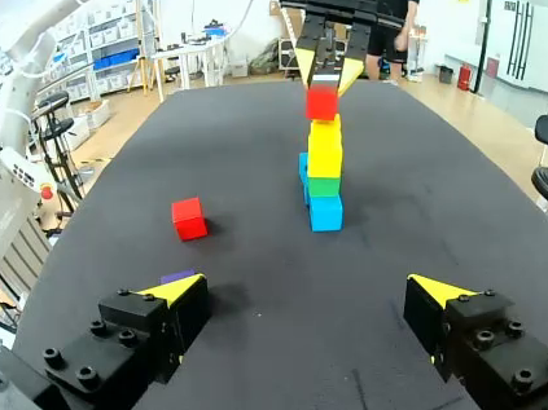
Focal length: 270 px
With a horizontal ruler's zero at the left edge of the photo, which has the smaller reading, the blue cube at (x=327, y=208) or the red cube at (x=188, y=219)?
a. the red cube
b. the blue cube
Answer: a
When the wrist drifts left in the image from above the red cube at (x=188, y=219), is it going toward or away from the blue cube at (x=327, y=208)?
a. away from
b. toward
Answer: a
